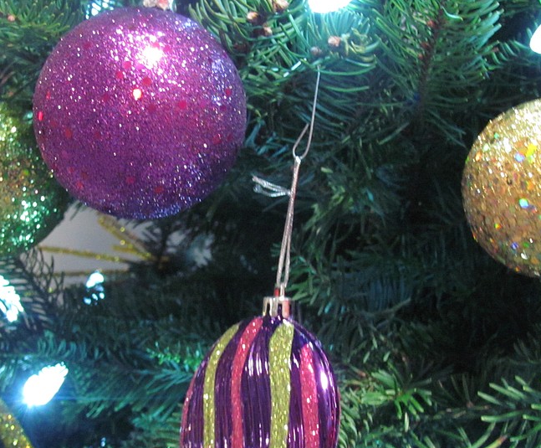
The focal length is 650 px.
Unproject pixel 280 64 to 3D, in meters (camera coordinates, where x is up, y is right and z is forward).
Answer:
(0.10, 0.01, 0.40)

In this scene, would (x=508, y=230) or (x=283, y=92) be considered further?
(x=283, y=92)

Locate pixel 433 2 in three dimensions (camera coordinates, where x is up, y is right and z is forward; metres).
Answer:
(0.11, 0.08, 0.31)

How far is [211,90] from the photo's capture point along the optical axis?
1.05 feet

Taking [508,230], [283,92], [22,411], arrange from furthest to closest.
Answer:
[22,411], [283,92], [508,230]

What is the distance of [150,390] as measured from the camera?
472mm

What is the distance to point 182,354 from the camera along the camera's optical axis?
0.45 m

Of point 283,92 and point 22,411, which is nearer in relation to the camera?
point 283,92

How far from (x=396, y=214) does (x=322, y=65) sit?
150 mm

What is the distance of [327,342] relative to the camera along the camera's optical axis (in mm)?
418

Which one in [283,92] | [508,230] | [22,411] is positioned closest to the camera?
[508,230]

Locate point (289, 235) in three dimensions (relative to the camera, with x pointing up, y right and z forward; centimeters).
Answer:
(-1, 1, 37)

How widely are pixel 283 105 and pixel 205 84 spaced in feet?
0.35

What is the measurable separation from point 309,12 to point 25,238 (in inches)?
8.3

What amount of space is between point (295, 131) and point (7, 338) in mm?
269

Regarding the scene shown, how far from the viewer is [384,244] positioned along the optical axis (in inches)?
17.9

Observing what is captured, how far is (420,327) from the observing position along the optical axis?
418mm

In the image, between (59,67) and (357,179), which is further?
(357,179)

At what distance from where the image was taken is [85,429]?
571 mm

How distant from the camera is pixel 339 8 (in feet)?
1.13

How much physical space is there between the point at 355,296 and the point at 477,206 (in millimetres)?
136

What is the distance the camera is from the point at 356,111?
401mm

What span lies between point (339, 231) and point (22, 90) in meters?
0.26
